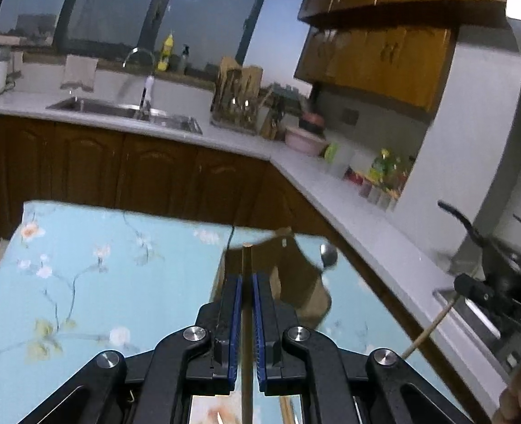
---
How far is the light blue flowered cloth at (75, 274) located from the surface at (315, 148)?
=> approx. 156.7 centimetres
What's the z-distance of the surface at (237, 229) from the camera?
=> approx. 70.1 centimetres
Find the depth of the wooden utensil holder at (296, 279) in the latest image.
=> approx. 38.6 centimetres
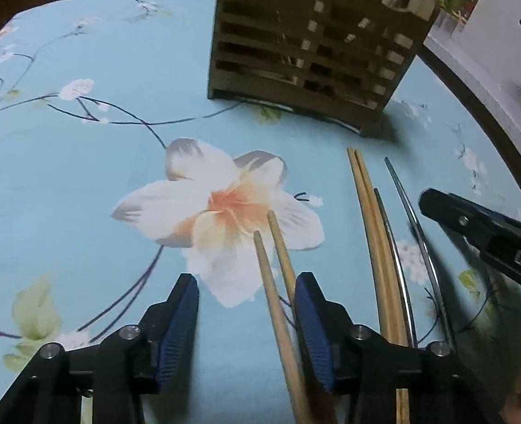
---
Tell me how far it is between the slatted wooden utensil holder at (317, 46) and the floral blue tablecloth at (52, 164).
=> approx. 19.1 centimetres
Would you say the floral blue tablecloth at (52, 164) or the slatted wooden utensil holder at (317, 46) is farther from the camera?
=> the slatted wooden utensil holder
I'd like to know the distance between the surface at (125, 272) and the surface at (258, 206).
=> approx. 8.0 centimetres
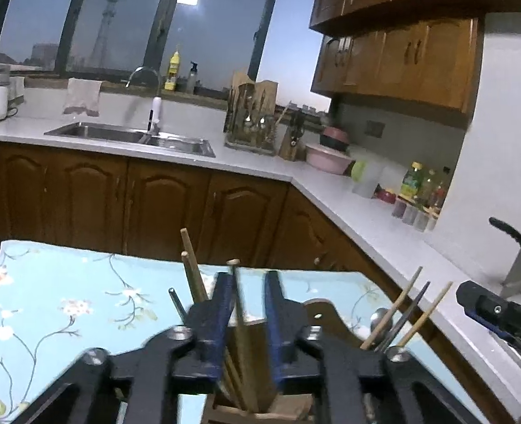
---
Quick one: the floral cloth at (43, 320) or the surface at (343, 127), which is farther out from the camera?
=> the surface at (343, 127)
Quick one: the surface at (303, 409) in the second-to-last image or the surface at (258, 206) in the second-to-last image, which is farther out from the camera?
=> the surface at (258, 206) in the second-to-last image
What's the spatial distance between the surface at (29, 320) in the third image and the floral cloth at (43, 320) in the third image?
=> approx. 2.3 centimetres
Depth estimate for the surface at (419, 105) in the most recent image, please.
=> approx. 93.3 centimetres
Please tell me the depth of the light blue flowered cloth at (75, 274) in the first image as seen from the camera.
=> approx. 38.1 centimetres
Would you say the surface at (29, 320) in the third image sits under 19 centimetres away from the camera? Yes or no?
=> no
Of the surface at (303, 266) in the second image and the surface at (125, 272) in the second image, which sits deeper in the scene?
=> the surface at (303, 266) in the second image
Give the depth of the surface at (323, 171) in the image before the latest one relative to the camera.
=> approx. 18.8 centimetres
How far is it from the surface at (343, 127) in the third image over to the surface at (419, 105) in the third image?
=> approx. 92.4 centimetres
